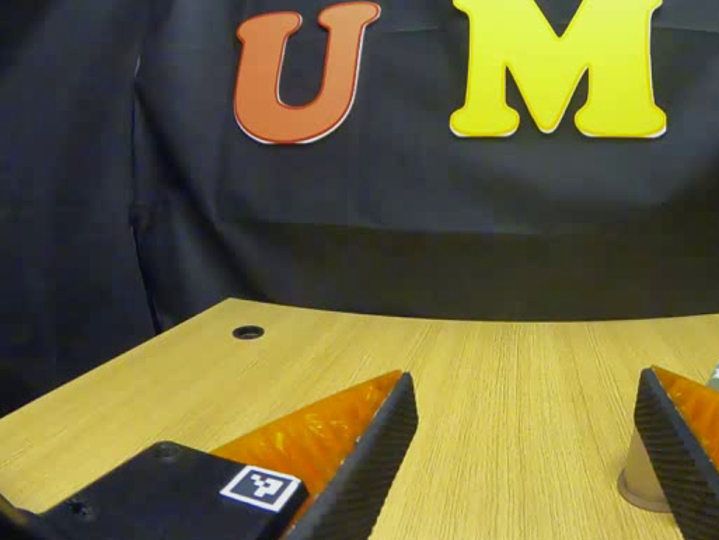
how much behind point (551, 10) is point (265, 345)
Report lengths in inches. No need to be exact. 7 inches
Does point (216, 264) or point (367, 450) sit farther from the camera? point (216, 264)
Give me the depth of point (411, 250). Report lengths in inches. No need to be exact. 22 inches
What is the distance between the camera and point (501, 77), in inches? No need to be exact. 17 inches
